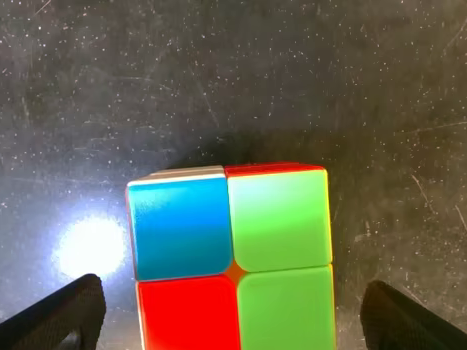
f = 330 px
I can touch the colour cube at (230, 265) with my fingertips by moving 0.00 m to the left, 0.02 m up and 0.01 m back.
